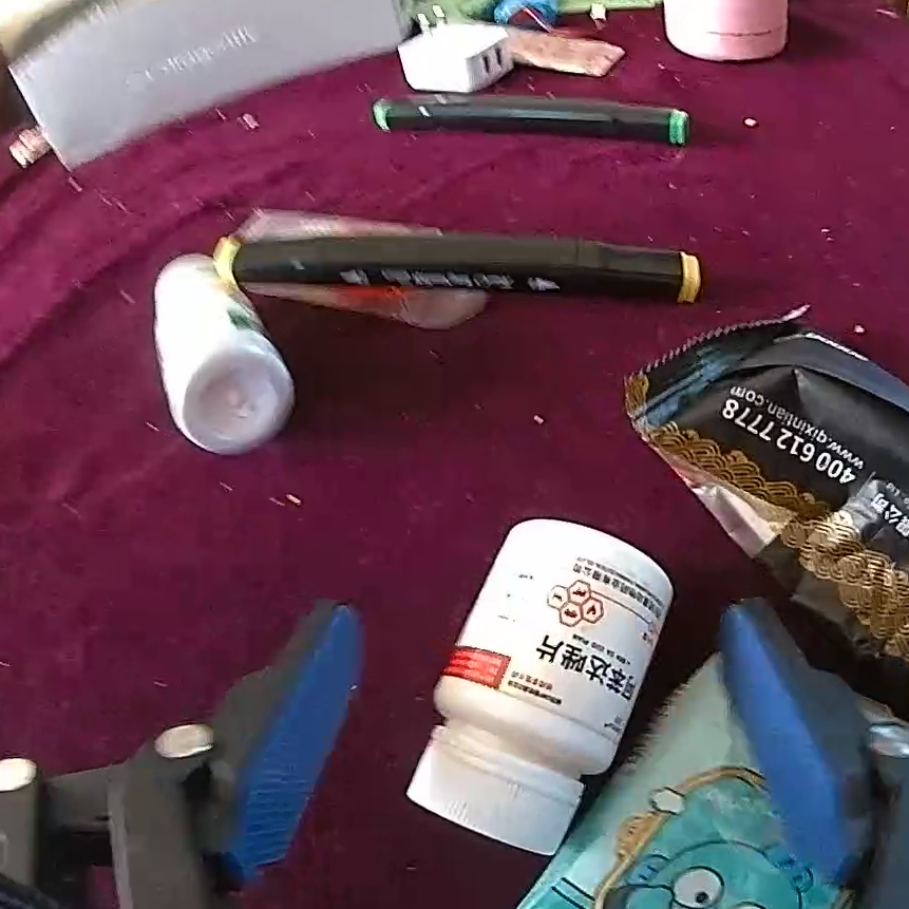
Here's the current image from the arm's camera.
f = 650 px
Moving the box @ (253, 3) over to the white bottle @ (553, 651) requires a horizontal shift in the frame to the right.
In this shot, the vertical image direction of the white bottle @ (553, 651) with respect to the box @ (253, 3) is down.
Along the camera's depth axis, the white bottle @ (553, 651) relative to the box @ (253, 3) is closer.
